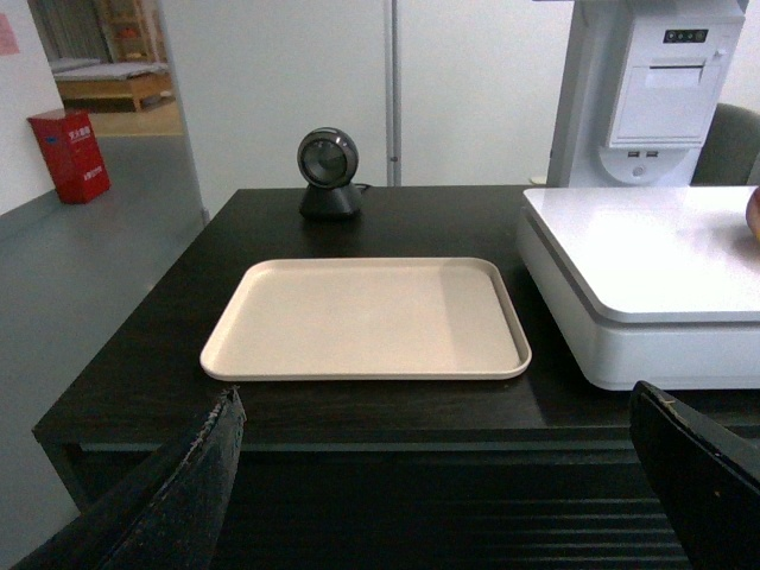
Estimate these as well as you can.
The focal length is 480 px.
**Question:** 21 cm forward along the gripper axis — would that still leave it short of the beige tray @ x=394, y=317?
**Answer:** Yes

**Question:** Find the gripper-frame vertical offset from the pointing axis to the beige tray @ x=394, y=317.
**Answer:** Down: 20.9 cm

